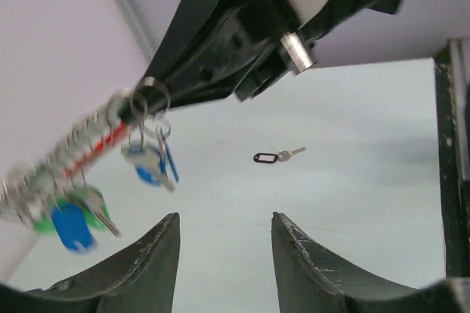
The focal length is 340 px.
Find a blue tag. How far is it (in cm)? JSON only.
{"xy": [67, 216], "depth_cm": 23.2}
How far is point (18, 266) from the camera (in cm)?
63.6
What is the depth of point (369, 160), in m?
0.549
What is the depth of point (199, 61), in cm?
18.5
